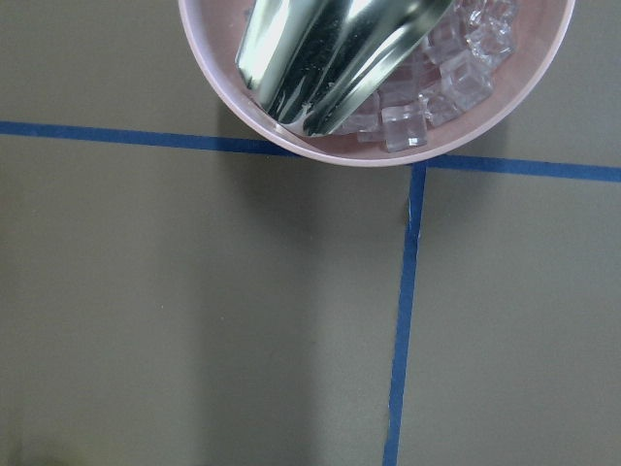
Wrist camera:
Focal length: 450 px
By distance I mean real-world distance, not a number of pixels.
Prompt: What is the Euclidean distance between pixel (321, 142) and pixel (196, 88)?
Response: ~12.2 cm

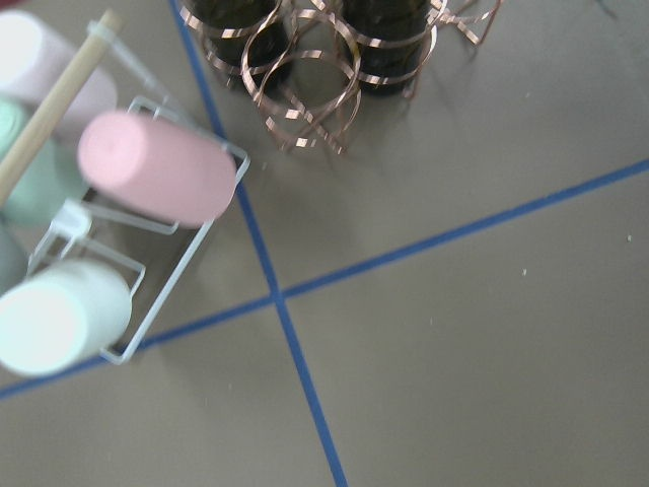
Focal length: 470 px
Prompt: What is the Euclidean distance between pixel (161, 136) and pixel (424, 20)?
Response: ~21.8 cm

